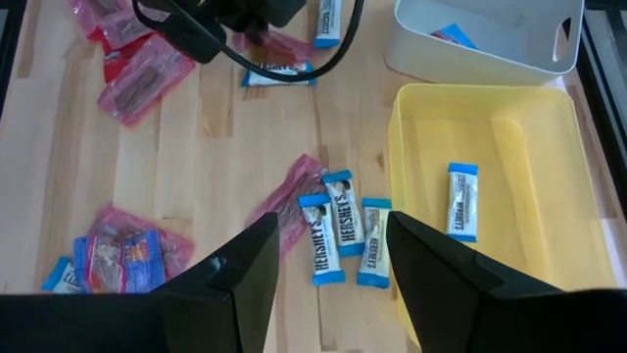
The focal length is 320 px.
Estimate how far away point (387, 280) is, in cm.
32.2
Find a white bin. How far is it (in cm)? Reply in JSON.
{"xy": [512, 27], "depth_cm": 42.3}
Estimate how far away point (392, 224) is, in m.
0.104
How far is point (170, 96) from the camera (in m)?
0.388
